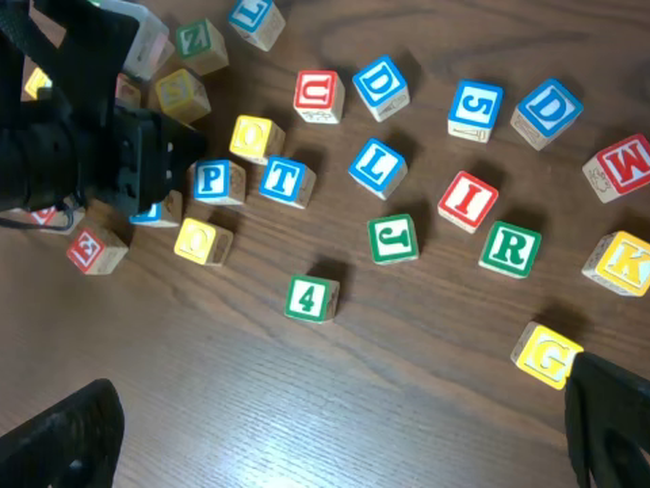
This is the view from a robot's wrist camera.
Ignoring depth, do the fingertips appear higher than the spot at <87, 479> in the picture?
Yes.

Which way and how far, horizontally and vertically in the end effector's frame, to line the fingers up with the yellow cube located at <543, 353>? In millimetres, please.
Right 131 millimetres / down 104 millimetres.

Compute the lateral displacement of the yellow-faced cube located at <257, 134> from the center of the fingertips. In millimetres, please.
Left 57 millimetres.

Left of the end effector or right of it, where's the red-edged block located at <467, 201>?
Right.

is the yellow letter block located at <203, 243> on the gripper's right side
No.

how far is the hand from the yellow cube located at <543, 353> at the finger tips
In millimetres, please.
223 millimetres.

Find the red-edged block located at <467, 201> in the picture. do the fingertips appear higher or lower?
Lower.

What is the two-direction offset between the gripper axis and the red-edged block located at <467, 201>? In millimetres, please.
Right 90 millimetres / down 25 millimetres.

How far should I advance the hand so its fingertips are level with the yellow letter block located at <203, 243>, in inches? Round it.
9 inches.

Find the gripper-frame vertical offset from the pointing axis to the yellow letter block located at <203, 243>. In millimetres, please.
Down 71 millimetres.

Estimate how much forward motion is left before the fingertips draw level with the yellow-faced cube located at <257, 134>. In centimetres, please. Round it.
27 centimetres.

